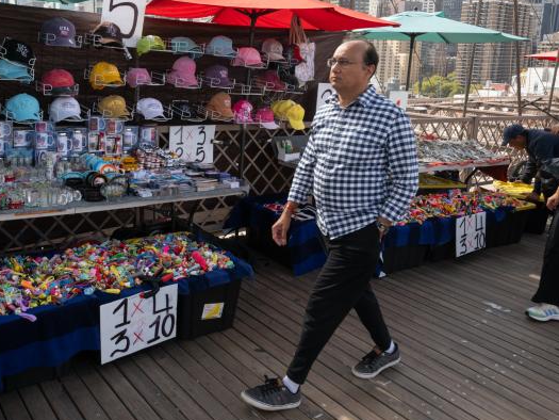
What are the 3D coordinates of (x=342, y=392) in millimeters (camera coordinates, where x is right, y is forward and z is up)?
(377, 3599, -1192)

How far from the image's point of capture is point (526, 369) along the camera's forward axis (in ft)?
14.0

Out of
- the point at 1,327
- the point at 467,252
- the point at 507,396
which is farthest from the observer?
the point at 467,252

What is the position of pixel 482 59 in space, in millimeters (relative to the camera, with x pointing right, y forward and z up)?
(20716, 54864, 16030)

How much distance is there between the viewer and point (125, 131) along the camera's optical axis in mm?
4900

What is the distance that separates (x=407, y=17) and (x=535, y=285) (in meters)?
4.17

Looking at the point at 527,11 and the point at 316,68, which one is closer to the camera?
the point at 316,68

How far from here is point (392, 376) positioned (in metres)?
3.88

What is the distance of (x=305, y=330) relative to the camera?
10.2 ft

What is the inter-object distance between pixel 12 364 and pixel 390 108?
2.77 meters

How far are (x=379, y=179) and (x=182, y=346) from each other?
6.57 ft

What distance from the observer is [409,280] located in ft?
18.8

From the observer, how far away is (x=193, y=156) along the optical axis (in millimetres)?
5587

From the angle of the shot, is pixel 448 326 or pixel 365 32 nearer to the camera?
pixel 448 326

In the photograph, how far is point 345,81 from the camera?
282 cm

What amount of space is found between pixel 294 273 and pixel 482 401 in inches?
82.8

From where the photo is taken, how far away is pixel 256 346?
4.01m

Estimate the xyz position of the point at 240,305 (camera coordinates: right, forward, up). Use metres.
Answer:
(-0.39, 4.65, -0.85)

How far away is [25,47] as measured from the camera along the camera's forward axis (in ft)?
13.4

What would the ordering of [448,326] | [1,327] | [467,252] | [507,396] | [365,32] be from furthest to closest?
1. [365,32]
2. [467,252]
3. [448,326]
4. [507,396]
5. [1,327]

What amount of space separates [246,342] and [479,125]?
8.80m

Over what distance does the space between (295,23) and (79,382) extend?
463 cm

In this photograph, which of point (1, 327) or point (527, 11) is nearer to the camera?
point (1, 327)
